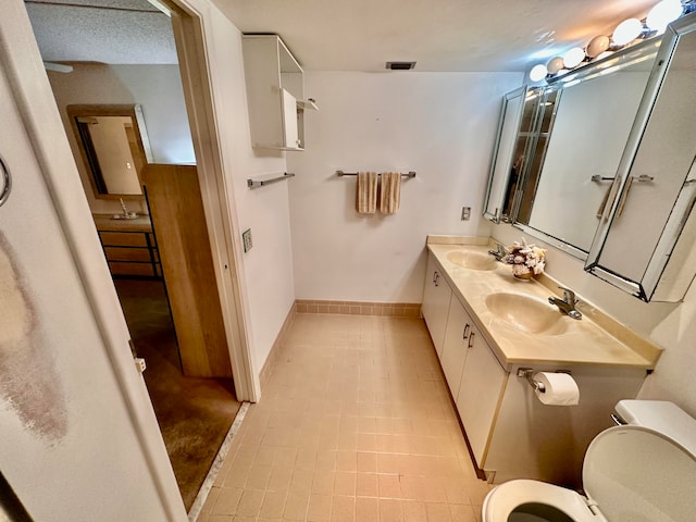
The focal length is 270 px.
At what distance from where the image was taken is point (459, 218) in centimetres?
253

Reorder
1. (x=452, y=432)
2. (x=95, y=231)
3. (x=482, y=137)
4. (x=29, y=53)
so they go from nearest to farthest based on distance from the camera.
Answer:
(x=29, y=53)
(x=95, y=231)
(x=452, y=432)
(x=482, y=137)

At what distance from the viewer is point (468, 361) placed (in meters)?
1.58

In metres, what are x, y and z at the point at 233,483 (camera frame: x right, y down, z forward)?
(-0.60, 1.16, 1.41)

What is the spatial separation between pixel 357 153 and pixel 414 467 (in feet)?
7.52

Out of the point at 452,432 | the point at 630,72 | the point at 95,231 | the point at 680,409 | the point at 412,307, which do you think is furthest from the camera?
the point at 412,307

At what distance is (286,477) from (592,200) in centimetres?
224

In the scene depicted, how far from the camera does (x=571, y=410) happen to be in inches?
47.8

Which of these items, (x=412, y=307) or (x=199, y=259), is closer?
(x=199, y=259)

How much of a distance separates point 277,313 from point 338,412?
0.94 metres

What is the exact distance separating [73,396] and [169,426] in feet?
4.58

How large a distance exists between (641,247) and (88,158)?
461 cm

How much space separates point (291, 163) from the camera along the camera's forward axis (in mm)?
2428

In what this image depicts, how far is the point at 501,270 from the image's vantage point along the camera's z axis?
2.02 meters

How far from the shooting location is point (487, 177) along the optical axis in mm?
2393

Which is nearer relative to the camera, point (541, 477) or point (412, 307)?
point (541, 477)

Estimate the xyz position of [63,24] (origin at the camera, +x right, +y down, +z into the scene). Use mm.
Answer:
(-1824, -1517, 1735)

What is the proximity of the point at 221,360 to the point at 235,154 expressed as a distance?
1462 mm

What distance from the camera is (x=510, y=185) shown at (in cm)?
214

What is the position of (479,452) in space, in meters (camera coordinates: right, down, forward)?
(0.68, 1.00, 1.41)

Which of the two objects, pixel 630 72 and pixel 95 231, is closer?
pixel 95 231

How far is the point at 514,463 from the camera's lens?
1.35m

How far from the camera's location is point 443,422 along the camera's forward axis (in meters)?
1.75
